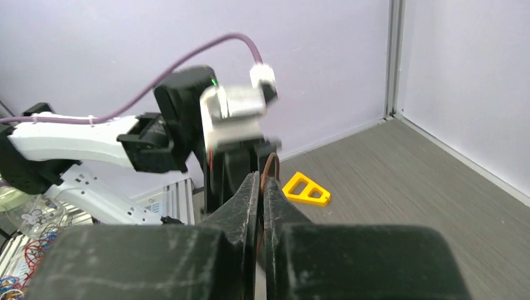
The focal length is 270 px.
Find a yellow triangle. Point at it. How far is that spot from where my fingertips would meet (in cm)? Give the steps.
Where the fingertips would meet: pixel (260, 181), depth ~ 14.9 cm
Yellow triangle: pixel (304, 198), depth ~ 69.6 cm
Forward = object depth - fingertip depth = 69.6 - 14.9 = 54.7 cm
Right of the fingertips ~ 10.1 cm
Down from the fingertips ~ 10.5 cm
Distance = sqrt(forward**2 + right**2 + down**2) = sqrt(54.7**2 + 10.1**2 + 10.5**2) = 56.6 cm
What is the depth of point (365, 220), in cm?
61.9
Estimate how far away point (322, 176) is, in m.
0.76
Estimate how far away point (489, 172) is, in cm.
64.5
